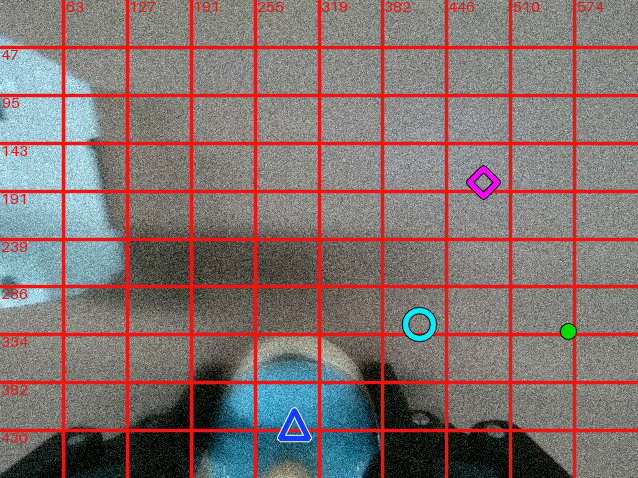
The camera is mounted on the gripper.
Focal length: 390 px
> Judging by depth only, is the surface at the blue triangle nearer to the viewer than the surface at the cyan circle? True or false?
true
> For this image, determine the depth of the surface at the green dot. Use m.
0.146 m
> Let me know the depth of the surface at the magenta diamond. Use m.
0.141 m
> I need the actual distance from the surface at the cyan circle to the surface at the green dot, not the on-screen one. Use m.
0.057 m
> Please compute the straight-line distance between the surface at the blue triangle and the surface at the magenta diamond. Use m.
0.106 m
